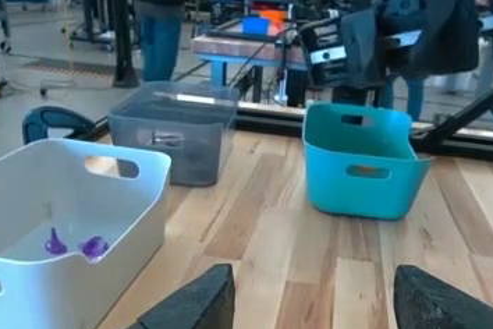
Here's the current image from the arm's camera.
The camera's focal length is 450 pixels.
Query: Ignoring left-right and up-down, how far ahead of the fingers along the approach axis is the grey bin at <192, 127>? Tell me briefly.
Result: 41.9 cm forward.
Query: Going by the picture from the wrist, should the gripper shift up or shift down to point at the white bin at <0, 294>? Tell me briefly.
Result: It's down.
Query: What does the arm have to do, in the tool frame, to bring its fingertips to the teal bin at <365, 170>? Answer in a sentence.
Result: The gripper should go 8.5 cm right, 7.3 cm down and 38.3 cm forward.
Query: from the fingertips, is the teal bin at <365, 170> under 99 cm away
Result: Yes
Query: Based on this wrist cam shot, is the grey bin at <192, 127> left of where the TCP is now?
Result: Yes
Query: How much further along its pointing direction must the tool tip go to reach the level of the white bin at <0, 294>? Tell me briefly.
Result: Approx. 14.7 cm.
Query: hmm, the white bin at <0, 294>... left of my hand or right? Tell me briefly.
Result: Left, that's it.
